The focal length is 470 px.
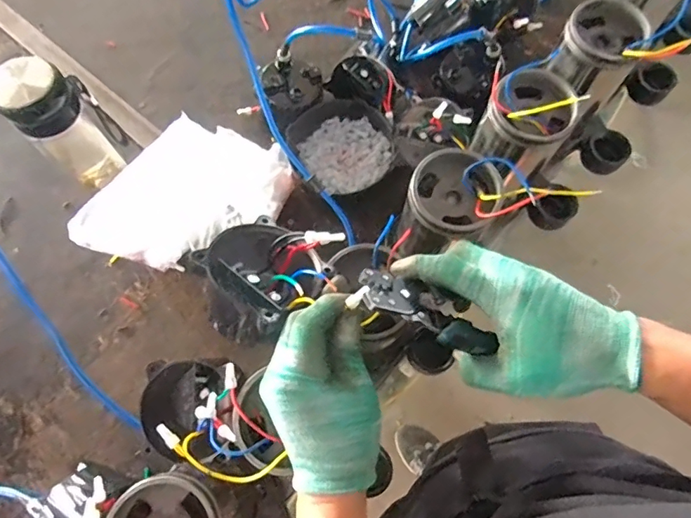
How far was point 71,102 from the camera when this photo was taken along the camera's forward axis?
19.37 inches

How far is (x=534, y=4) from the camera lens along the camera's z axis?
705 mm

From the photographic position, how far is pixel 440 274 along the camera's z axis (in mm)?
346

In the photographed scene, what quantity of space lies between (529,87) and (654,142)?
1.269 metres

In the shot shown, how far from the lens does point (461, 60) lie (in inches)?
25.70

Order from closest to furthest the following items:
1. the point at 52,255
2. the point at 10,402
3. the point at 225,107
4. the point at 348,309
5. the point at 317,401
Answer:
the point at 317,401 → the point at 348,309 → the point at 10,402 → the point at 52,255 → the point at 225,107

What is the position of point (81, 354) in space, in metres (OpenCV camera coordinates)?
(-0.324, 0.117, 0.579)

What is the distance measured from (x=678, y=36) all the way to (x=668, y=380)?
62.9cm

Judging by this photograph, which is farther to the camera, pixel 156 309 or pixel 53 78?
pixel 156 309

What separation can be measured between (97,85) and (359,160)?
0.418 metres

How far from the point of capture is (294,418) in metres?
0.314

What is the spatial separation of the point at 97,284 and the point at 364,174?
14.93 inches

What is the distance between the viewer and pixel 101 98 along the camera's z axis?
0.702 meters

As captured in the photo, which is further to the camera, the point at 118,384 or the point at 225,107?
the point at 225,107

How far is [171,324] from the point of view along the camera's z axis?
591mm

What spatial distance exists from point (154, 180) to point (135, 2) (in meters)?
0.373

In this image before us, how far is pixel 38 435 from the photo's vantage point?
0.556 metres

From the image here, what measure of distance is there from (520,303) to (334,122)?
0.436 metres

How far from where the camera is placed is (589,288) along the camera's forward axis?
1418 millimetres

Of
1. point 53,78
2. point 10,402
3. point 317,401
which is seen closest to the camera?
point 317,401

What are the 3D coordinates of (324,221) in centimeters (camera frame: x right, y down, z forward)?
(-3.0, -5.2, 65.1)

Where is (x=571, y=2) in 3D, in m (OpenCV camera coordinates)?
(0.384, -0.435, 0.801)
